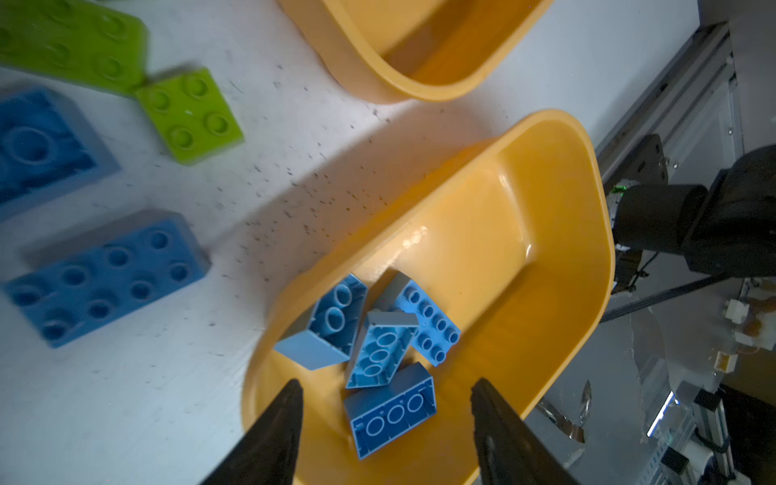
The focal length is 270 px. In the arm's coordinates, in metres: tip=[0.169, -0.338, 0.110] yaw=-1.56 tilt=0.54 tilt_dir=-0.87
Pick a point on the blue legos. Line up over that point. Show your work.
Blue legos: at (378, 348)
Where the gripper would land: (332, 315)
Error right in the image ≈ 0.028 m
Error up in the image ≈ -0.025 m
Image right, in the arm's axes = (cos(yaw), sin(yaw)) = (cos(-1.56), sin(-1.56)) = (0.011, -1.000)
Image up, in the arm's axes = (-sin(yaw), cos(yaw)) = (1.000, 0.011)
Move = error right · image right + error up · image up = 0.028 · (0.011, -1.000) + (-0.025) · (1.000, 0.011) = (-0.025, -0.028) m
New position = tip + move = (0.169, -0.338) + (-0.025, -0.028) = (0.144, -0.366) m
Length of the move = √((-0.025)² + (-0.028)²) = 0.038 m
Already lined up (within 0.02 m)? 0.038 ≥ 0.02, so no
